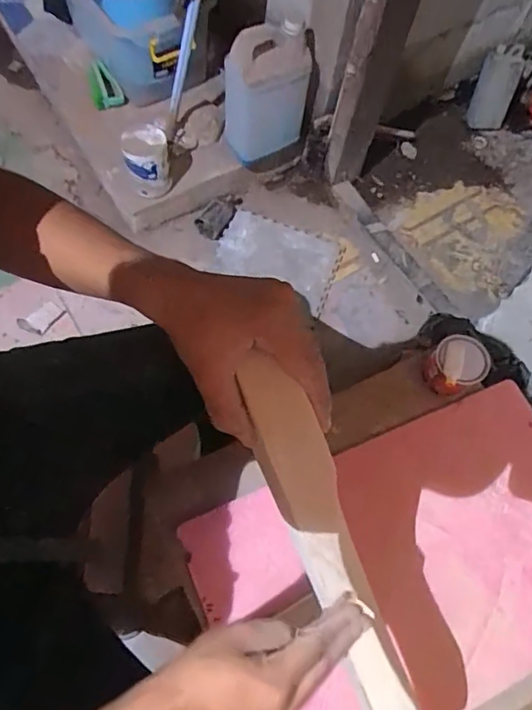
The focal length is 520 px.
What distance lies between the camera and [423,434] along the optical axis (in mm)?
744

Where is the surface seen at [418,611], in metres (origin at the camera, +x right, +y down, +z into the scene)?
(0.191, 0.321, 0.654)

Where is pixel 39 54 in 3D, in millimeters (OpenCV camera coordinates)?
(-605, -803, 1394)

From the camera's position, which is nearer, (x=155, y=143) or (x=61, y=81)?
(x=155, y=143)

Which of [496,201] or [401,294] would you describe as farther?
[496,201]

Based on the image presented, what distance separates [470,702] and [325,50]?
4.029 feet

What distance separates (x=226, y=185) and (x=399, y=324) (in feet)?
1.844

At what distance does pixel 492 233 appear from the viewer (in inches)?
54.98

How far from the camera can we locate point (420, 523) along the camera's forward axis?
27.48 inches

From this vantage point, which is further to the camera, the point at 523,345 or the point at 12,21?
the point at 12,21

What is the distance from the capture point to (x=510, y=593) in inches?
26.12

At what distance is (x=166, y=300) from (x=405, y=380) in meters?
0.510

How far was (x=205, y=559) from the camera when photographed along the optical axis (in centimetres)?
65.9

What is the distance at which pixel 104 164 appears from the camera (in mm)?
1360

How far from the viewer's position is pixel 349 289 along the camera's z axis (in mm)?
1331

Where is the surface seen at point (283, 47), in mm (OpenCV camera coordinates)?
(35, -633, 1073)

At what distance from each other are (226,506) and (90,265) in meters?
0.401

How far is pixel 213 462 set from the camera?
76.2cm

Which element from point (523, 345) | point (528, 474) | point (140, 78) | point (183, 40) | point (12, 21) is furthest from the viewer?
point (12, 21)

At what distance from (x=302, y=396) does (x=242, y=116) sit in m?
1.056

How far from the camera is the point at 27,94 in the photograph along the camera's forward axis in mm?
1455

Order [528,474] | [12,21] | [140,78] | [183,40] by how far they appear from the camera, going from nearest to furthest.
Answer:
[528,474], [183,40], [140,78], [12,21]

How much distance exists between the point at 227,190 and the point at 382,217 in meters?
0.422
